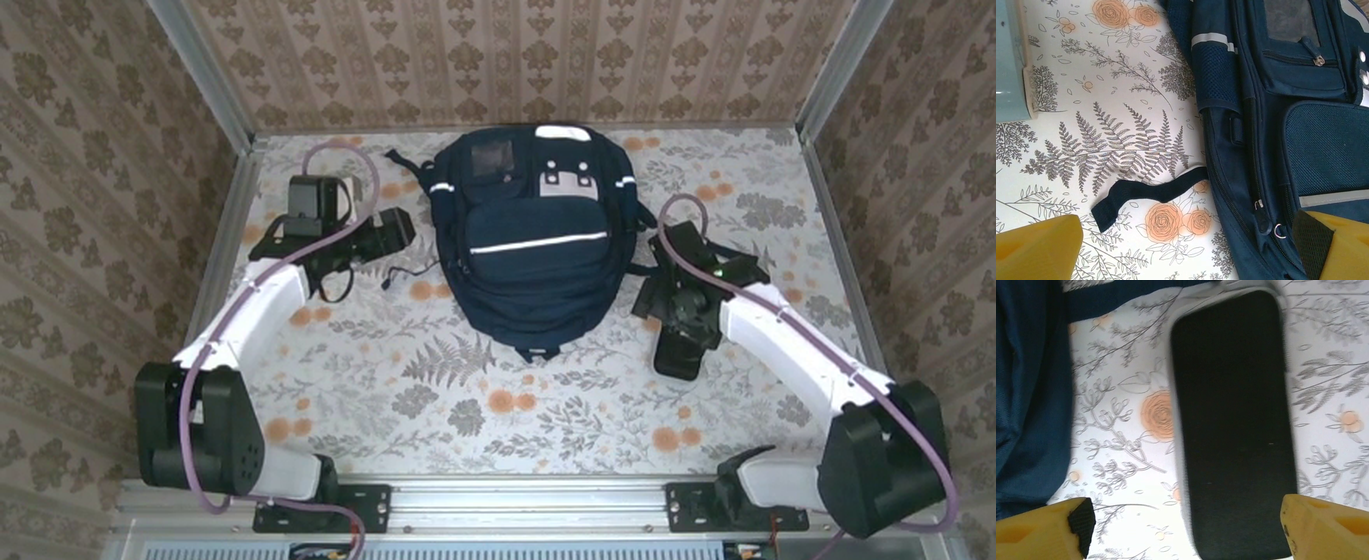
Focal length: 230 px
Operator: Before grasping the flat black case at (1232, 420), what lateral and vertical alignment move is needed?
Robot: right 3.2 centimeters / up 0.6 centimeters
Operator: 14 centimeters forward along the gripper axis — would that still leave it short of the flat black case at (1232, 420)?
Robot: no
